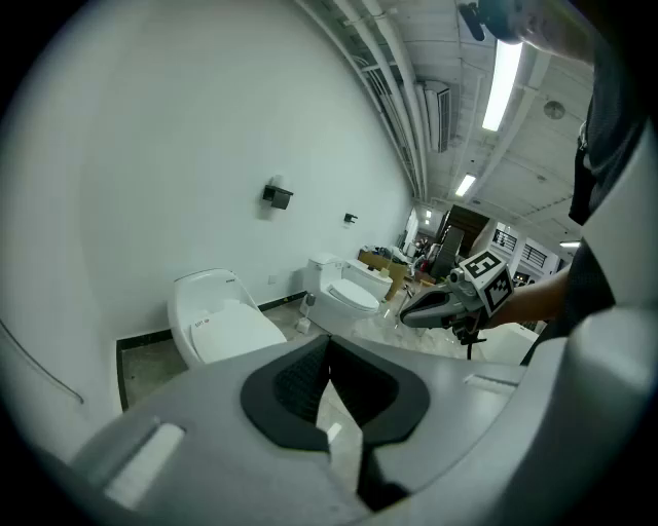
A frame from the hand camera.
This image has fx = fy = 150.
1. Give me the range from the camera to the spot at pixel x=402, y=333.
172.1 centimeters
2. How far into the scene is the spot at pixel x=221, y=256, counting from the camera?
92.1 centimeters
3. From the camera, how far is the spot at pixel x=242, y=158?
76.7 centimeters
